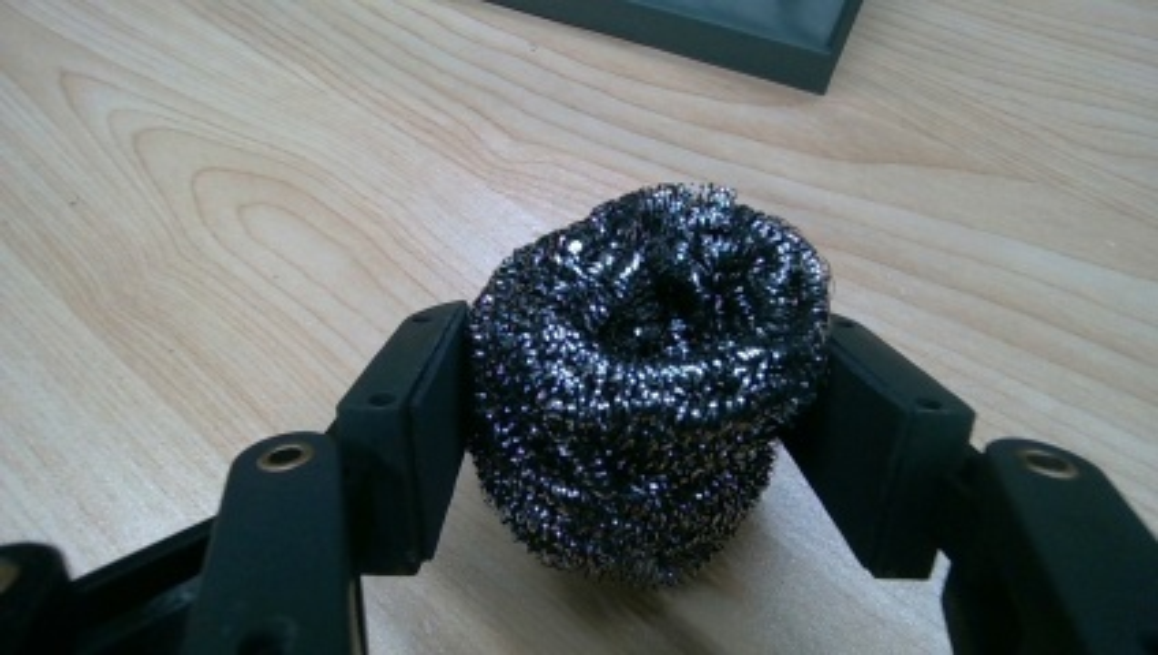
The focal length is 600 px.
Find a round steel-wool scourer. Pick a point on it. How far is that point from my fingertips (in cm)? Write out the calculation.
Where the fingertips would meet: at (624, 361), depth: about 11.2 cm
Round steel-wool scourer: at (648, 317), depth: about 8.6 cm
Ahead = object depth - fingertip depth = 8.6 - 11.2 = -2.6 cm
Right of the fingertips: about 0.1 cm
Down from the fingertips: about -0.8 cm
Total distance = sqrt(ahead^2 + right^2 + down^2) = sqrt((-2.6)^2 + 0.1^2 + (-0.8)^2) = 2.7 cm
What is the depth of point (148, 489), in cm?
12.4
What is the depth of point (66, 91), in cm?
18.9
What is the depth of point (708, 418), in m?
0.07
